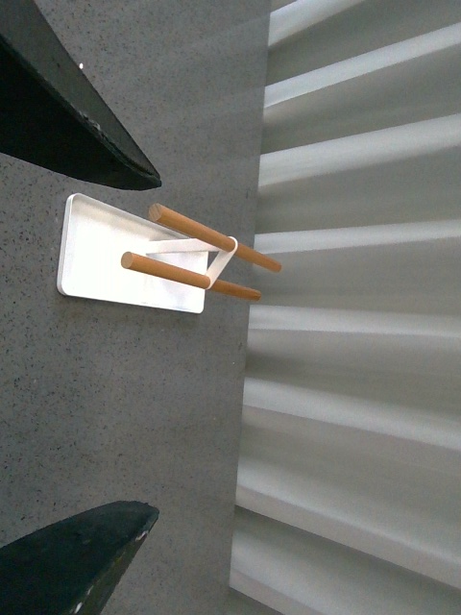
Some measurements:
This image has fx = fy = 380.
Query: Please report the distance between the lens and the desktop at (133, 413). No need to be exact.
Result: ~485mm.
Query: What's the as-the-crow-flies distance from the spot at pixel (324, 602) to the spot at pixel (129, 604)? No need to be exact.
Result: ~314mm.
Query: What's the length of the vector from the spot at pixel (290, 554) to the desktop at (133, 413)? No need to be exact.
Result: ~429mm.
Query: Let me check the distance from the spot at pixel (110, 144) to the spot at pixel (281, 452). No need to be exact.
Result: ~709mm.
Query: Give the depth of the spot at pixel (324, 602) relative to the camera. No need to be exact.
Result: ~603mm.
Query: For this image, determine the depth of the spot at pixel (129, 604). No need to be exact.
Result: ~494mm.
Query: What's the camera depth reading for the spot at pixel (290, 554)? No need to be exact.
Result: ~676mm.
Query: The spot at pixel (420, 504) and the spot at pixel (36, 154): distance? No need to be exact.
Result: ~673mm.
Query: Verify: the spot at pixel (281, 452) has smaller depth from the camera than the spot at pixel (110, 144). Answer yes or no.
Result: No.
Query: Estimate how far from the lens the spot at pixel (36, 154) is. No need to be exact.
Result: ~82mm.
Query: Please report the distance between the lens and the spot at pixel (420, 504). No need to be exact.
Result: ~566mm.
